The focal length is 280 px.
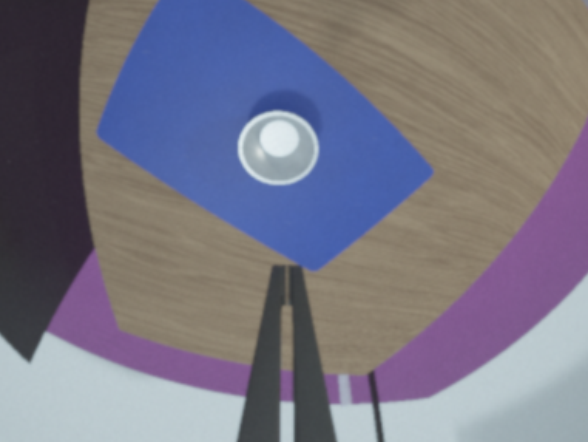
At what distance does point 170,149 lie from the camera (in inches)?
12.91

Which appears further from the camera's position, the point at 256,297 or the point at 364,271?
the point at 256,297

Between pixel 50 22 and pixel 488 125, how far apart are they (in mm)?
788

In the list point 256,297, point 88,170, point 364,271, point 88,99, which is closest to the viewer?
point 88,99

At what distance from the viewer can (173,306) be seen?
55.6cm

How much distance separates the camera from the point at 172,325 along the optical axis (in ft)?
2.00

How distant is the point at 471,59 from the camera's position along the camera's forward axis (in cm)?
25.3

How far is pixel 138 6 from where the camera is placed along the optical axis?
0.21 m

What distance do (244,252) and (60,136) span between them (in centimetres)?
54.6

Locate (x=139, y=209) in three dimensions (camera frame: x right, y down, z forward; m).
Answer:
(-0.241, -0.015, 0.392)

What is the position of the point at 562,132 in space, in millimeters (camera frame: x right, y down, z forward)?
(455, -137, 298)

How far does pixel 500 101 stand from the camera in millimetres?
282

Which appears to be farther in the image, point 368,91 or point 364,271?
point 364,271

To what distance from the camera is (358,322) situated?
58.6 centimetres

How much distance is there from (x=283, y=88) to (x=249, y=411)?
294 mm

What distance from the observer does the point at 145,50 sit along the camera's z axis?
0.25 meters

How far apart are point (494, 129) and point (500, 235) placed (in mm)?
233
